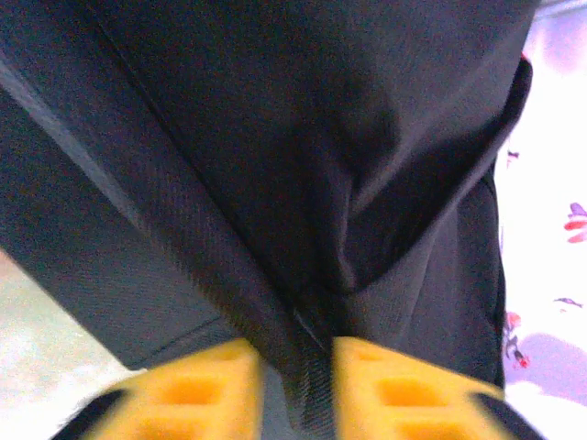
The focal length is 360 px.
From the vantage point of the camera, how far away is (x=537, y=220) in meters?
0.623

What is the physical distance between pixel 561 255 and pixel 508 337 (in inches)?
7.00

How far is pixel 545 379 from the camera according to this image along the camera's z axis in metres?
0.624

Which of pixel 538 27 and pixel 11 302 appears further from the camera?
pixel 538 27

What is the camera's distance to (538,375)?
630mm

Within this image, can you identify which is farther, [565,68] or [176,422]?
[565,68]

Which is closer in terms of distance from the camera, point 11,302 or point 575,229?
point 11,302

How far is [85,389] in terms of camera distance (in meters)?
0.153

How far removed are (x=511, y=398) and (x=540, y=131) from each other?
0.486 metres

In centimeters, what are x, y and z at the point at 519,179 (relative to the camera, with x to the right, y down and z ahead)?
(40.4, -7.2, 63.9)

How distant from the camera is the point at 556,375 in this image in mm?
613

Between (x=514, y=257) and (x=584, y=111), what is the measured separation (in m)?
0.262

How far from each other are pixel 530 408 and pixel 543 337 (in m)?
0.134

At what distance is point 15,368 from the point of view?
135mm

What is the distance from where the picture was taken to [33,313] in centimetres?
13.8

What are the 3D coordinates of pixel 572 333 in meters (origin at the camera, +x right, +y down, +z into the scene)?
(0.465, 0.189, 0.595)

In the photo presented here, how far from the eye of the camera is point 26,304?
0.136m
